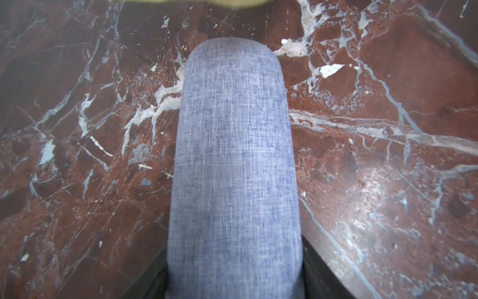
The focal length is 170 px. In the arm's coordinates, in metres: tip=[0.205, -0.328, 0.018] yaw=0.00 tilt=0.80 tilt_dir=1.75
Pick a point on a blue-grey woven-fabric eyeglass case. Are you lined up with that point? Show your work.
Blue-grey woven-fabric eyeglass case: at (234, 168)
Going straight down, the gripper lands at: (238, 243)
Offset right in the picture ≈ 0.004 m
Offset up in the picture ≈ 0.033 m
Picture right, in the arm's axes = (cos(yaw), sin(yaw)) = (cos(0.00), sin(0.00)) = (1.000, 0.000)
Picture up, in the arm's axes = (-sin(yaw), cos(yaw)) = (0.000, 1.000)
Move = offset right × picture right + offset up × picture up = 0.004 × (1.000, 0.000) + 0.033 × (0.000, 1.000) = (0.004, 0.033) m
Goal = tip + move = (0.205, -0.328) + (0.004, 0.033) = (0.209, -0.295) m
Distance to move = √(0.004² + 0.033²) = 0.033 m
Lined up (within 0.02 m)? 0.033 ≥ 0.02, so no
